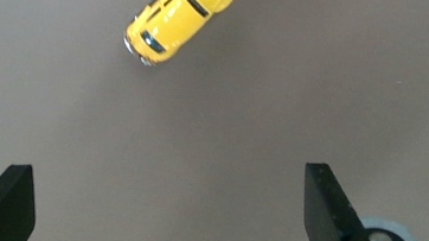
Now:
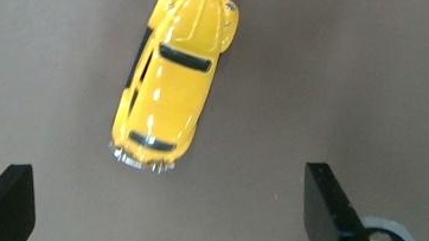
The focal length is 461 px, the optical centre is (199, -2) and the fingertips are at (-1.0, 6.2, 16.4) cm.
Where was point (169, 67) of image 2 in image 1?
[184, 4]
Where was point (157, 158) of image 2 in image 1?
[147, 54]
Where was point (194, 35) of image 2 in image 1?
out of view
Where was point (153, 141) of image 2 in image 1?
[151, 43]
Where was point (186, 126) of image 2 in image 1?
[176, 42]
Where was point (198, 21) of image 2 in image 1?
out of view
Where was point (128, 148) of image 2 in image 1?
[133, 41]
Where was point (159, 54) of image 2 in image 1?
out of view
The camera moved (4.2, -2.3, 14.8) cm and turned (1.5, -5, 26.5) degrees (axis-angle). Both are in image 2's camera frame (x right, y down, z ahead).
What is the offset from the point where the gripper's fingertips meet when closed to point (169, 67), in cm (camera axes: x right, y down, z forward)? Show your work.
Match in image 1: (184, 4)
Lens distortion: small
With the camera's turn undone = (184, 4) rotated by (-1.5, 5, -26.5) degrees = (230, 13)
Shift in x = 230 − 169 = 61 px
Pixels from centre = 230 − 199 = 31 px
Depth = (focal length × move right − pixels from centre × move ahead) ÷ shift = (461 × 4.2 − 31 × 14.8) ÷ 61 = (1936.2 − 458.8) ÷ 61 = 1477.4 ÷ 61 = 24.2 cm
Right of the camera = (x − centre x) × depth ÷ focal length = (169 − 199) × 24.2 ÷ 461 = -1.6 cm
Down from the camera = (y − centre y) × depth ÷ focal length = (67 − (-2)) × 24.2 ÷ 461 = 3.6 cm
Offset = (right, down, depth) − fingertips = (-1.6, 3.6, 24.2) − (-1.0, 6.2, 16.4) = (-0.6, -2.6, 7.8) cm
Would the fingertips close on that exact spot? no
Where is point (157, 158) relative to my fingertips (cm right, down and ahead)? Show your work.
Match in image 1: (147, 54)
Lens distortion: small
With the camera's turn undone = (147, 54) rotated by (-1.5, 5, -26.5) degrees = (219, 74)
Shift in y = 74 − 158 = -84 px
Pixels from centre = 74 − (-2) = 76 px
Depth = (focal length × move down − pixels from centre × move ahead) ÷ shift = (461 × (-2.3) − 76 × 14.8) ÷ (-84) = (-1060.3 − 1124.8) ÷ (-84) = -2185.1 ÷ (-84) = 26.0 cm
Right of the camera = (x − centre x) × depth ÷ focal length = (157 − 199) × 26.0 ÷ 461 = -2.4 cm
Down from the camera = (y − centre y) × depth ÷ focal length = (158 − (-2)) × 26.0 ÷ 461 = 9.0 cm
Offset = (right, down, depth) − fingertips = (-2.4, 9.0, 26.0) − (-1.0, 6.2, 16.4) = (-1.4, 2.8, 9.6) cm
Would the fingertips close on that exact spot? no
